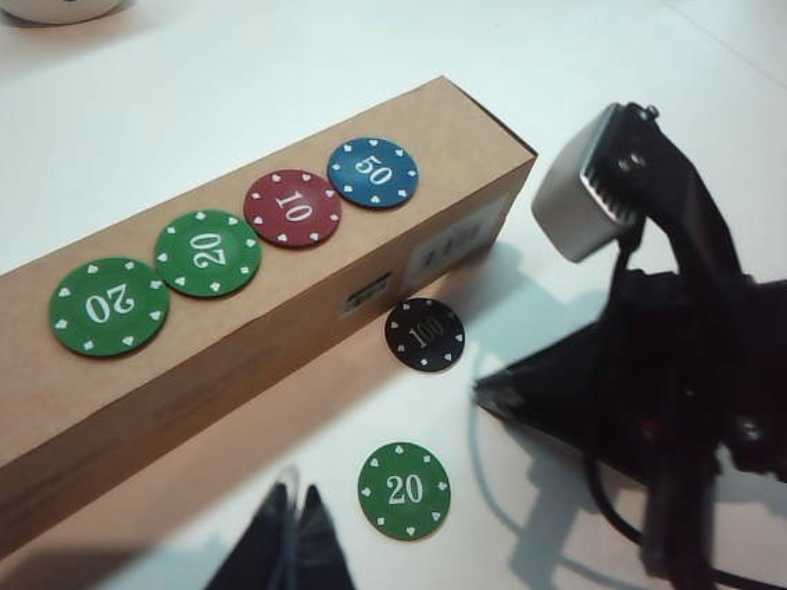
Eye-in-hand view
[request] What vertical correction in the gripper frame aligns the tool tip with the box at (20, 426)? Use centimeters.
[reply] Down by 5.9 centimetres.
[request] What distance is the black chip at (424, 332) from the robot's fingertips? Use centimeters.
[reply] ~21.3 centimetres.
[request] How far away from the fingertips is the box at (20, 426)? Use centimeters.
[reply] ~13.6 centimetres.
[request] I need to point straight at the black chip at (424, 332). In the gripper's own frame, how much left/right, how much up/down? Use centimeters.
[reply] Right by 4.1 centimetres / down by 9.9 centimetres.
